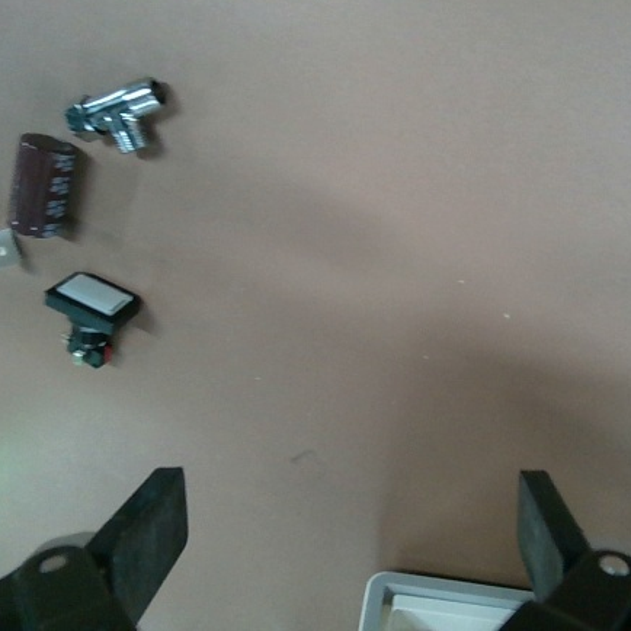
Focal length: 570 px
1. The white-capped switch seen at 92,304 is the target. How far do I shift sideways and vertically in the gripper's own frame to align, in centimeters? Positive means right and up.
(-18.2, 3.4)
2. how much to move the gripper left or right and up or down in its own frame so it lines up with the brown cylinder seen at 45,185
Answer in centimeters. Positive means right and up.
(-20.4, 11.0)
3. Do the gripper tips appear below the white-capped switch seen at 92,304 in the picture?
yes
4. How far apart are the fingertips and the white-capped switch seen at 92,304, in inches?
10.9
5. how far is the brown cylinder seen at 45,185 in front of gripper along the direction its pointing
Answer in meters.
0.196
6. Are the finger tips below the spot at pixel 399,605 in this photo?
no
